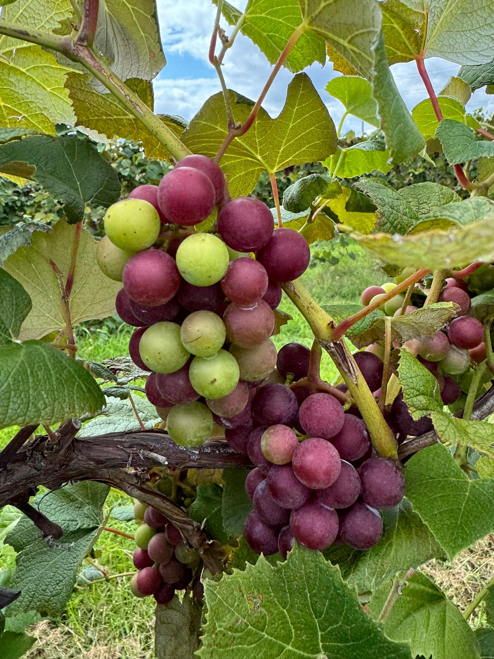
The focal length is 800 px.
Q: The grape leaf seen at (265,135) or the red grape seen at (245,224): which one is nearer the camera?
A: the red grape
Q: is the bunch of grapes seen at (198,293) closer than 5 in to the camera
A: no
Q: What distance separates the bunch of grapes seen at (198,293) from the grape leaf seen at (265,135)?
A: about 4.8 in
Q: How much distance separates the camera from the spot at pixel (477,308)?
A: about 15.7 in
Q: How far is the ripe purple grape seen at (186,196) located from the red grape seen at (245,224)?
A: about 1.0 in
